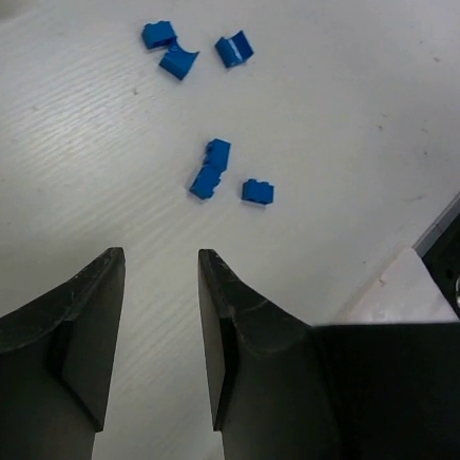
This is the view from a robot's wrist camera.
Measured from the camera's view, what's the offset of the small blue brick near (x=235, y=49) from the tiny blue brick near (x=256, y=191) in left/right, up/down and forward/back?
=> 0.4 inches to the left, 3.3 inches up, 0.4 inches forward
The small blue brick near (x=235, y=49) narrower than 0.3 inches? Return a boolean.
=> false
